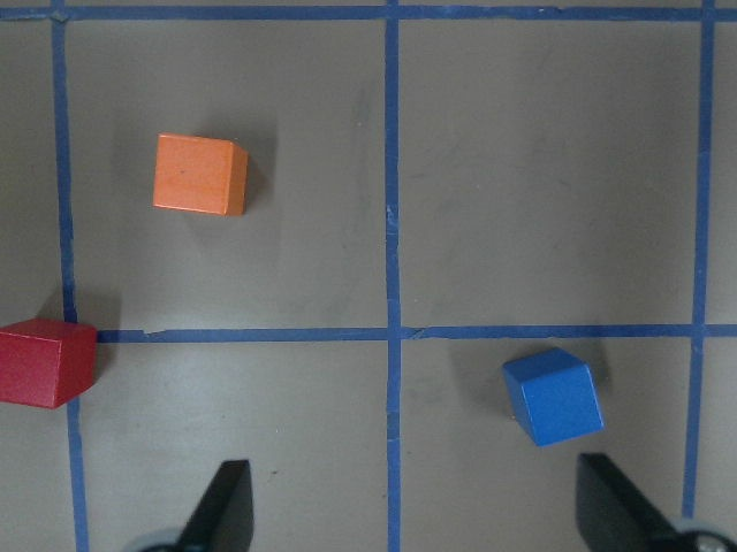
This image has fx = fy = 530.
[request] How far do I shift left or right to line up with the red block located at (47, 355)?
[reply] left: 229 millimetres
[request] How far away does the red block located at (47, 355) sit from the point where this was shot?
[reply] 356 millimetres
